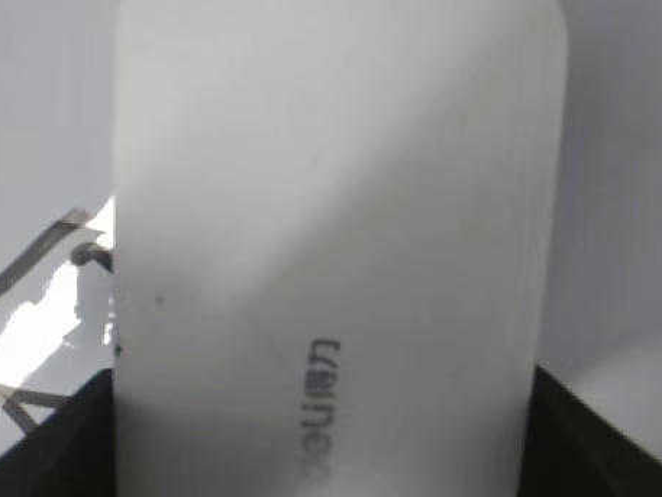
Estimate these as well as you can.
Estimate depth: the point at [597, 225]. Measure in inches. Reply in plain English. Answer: The point at [597, 225] has a depth from the camera of 5 in.
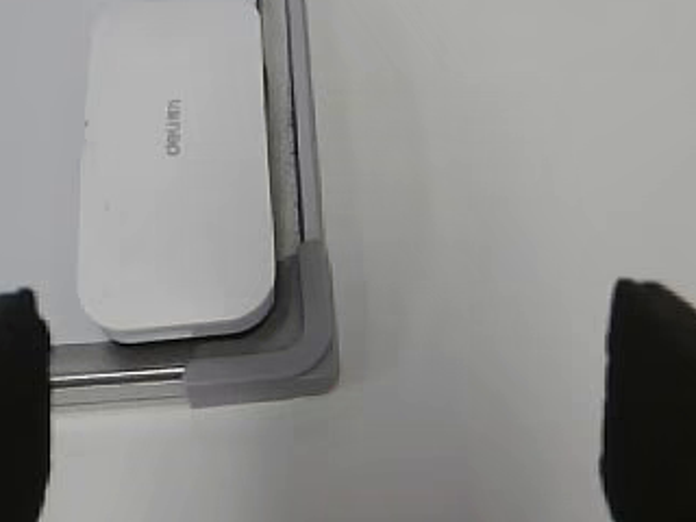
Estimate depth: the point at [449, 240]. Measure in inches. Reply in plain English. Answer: The point at [449, 240] has a depth from the camera of 15 in.
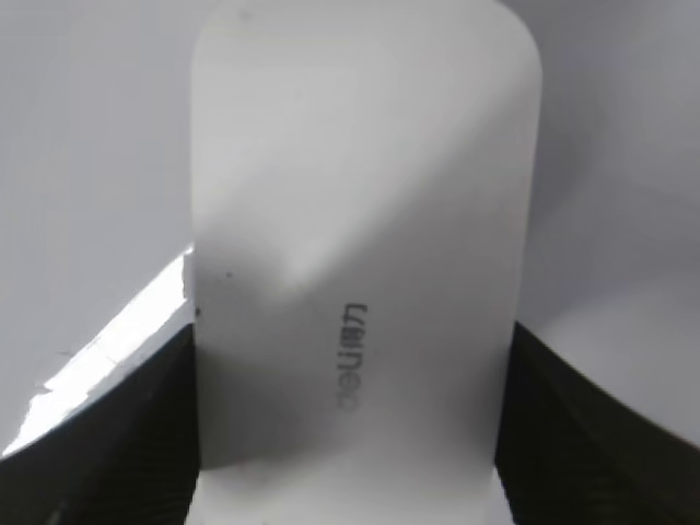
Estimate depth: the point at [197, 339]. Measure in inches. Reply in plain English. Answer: The point at [197, 339] has a depth from the camera of 4 in.
